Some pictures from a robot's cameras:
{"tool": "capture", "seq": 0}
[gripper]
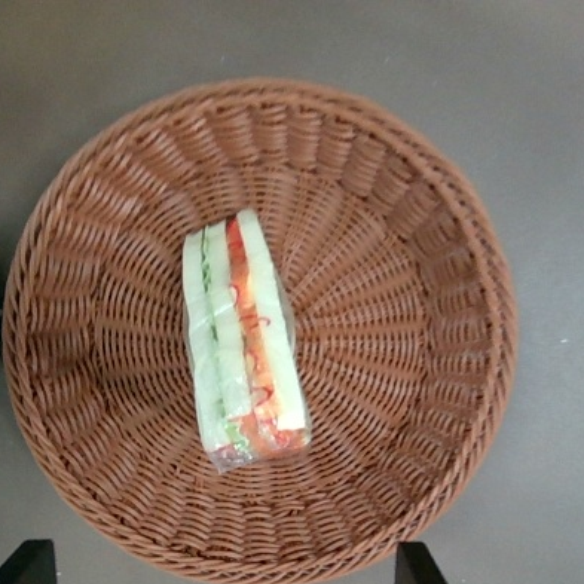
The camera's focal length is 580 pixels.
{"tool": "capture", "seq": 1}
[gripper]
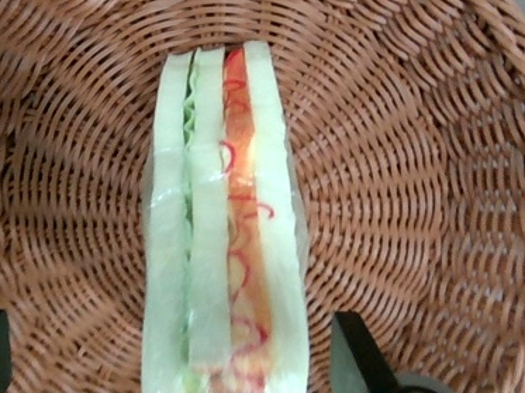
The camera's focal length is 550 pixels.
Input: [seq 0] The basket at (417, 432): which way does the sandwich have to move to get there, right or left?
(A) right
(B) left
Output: (A)
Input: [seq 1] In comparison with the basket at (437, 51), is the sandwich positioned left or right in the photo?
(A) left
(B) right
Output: (A)
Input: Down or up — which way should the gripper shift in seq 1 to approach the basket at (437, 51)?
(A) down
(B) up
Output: (B)
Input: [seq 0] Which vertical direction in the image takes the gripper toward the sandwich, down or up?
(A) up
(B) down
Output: (A)
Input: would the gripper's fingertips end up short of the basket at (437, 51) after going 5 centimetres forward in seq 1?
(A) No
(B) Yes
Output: (B)
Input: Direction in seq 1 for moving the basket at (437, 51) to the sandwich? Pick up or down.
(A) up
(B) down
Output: (B)
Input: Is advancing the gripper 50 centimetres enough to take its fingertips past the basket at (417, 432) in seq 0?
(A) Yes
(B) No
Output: (A)
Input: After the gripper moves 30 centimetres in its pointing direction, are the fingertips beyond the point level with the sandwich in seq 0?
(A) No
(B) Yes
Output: (B)
